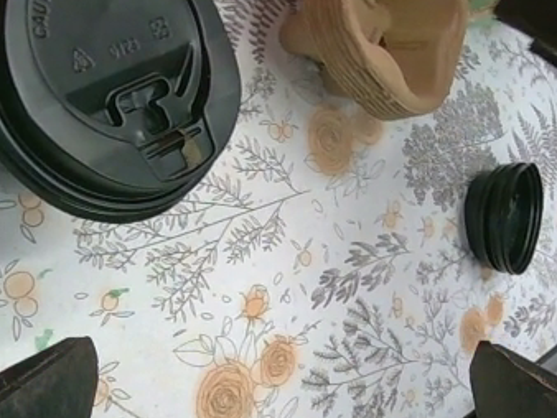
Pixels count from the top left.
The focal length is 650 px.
By how much, and which way, is the black lid at (93,65) off to the side of the gripper?
=> Left by 5.4 cm.
Given the gripper's current pointing direction, how far ahead of the fingertips is the black lid at (93,65)?
=> 7.8 cm.
